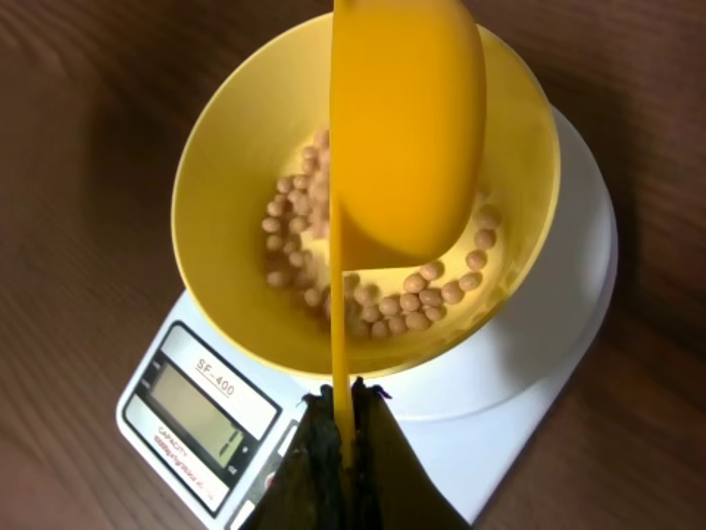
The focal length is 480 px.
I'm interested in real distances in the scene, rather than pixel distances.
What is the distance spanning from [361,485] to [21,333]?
285 millimetres

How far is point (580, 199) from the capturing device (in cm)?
16.7

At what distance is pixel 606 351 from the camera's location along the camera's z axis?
0.614ft

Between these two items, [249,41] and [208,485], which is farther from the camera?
[249,41]

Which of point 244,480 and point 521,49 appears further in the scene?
point 521,49

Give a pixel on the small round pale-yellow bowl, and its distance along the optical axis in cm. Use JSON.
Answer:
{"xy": [227, 192], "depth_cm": 17.4}

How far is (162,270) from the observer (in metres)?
0.25

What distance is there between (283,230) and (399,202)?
9.0 cm

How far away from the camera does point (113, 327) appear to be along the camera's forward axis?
0.25 metres

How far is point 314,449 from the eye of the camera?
70mm

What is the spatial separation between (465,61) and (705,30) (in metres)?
0.18

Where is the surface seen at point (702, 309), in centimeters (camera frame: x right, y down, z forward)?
(13.0, 1.7, 18.3)

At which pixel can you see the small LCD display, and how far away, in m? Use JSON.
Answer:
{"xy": [197, 412], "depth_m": 0.206}

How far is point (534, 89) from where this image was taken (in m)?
0.13

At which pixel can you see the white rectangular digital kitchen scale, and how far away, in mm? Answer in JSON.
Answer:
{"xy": [558, 295], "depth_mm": 162}

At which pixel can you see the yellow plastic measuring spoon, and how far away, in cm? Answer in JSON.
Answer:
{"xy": [403, 133], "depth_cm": 9.5}

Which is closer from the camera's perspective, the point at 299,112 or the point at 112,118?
the point at 299,112

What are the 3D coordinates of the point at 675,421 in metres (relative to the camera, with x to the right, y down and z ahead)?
(0.116, 0.056, 0.175)

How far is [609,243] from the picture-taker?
0.16 m

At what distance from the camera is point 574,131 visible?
0.17 meters

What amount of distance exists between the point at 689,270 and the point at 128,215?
27.3 centimetres
